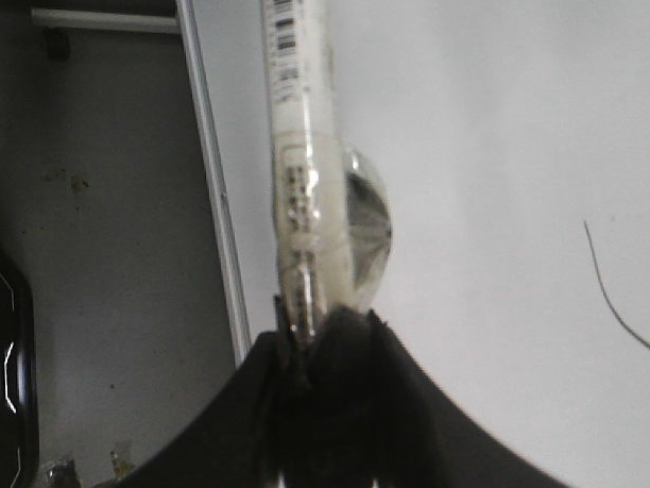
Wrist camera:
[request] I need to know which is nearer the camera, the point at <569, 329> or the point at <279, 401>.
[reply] the point at <279, 401>
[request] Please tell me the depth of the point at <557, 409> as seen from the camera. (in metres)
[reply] 0.273 meters
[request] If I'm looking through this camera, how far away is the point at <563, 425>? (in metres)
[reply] 0.271 meters
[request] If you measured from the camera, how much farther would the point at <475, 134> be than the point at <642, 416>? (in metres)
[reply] 0.050 meters
